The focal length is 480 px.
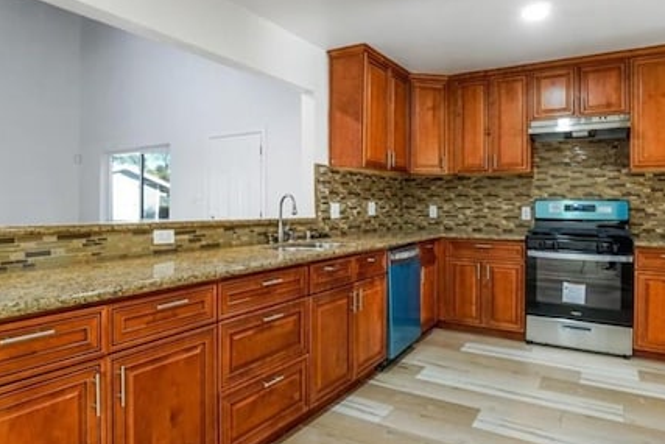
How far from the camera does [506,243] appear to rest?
391 cm

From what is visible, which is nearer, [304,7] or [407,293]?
[304,7]

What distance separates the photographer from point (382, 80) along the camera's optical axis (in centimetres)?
387

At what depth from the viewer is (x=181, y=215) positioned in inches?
209

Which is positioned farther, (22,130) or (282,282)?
(22,130)

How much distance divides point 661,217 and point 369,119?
2483mm

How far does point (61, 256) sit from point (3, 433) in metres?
0.96

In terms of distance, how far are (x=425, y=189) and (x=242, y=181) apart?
1840 mm

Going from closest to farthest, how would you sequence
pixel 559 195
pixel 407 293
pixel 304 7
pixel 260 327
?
1. pixel 260 327
2. pixel 304 7
3. pixel 407 293
4. pixel 559 195

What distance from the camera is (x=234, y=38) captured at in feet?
9.50

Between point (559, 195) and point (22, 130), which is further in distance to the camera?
point (22, 130)

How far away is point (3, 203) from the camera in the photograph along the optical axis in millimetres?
5609

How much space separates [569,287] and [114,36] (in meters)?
5.68

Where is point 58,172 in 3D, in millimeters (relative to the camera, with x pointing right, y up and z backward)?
(-3407, 606, -6113)

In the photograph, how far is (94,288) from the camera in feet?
4.75

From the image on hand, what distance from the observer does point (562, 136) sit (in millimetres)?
4019

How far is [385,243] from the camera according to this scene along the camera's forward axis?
316 cm

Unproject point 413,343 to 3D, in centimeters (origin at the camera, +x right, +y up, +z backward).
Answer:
(64, -96, -369)

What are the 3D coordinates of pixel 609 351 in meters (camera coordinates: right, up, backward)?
(2.08, -0.97, -3.47)

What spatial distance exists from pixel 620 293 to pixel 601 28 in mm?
1849

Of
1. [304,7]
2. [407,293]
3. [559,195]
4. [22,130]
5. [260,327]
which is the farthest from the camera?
[22,130]

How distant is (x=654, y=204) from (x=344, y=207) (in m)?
2.52

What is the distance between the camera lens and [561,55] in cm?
377
